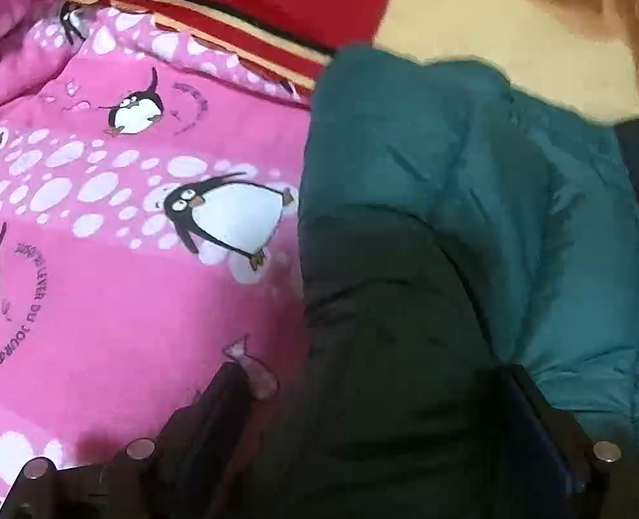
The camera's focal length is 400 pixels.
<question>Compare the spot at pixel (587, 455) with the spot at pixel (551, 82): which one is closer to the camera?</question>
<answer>the spot at pixel (587, 455)</answer>
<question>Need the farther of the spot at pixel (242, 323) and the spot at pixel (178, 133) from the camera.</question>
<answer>the spot at pixel (178, 133)</answer>
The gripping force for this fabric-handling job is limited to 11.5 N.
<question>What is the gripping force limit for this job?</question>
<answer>The gripping force limit is 11.5 N.</answer>
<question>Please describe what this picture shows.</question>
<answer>The picture shows a dark gripper over a pink fabric printed with penguins and white spots, beside a puffy dark green and teal textile item, with red, yellow and brown fabric behind them.</answer>
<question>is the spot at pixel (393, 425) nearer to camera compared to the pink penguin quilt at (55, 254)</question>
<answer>yes</answer>
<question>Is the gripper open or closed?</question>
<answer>The gripper is open.</answer>
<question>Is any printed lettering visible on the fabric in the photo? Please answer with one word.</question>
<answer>Yes</answer>
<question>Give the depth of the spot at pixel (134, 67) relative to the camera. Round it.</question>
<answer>22cm</answer>
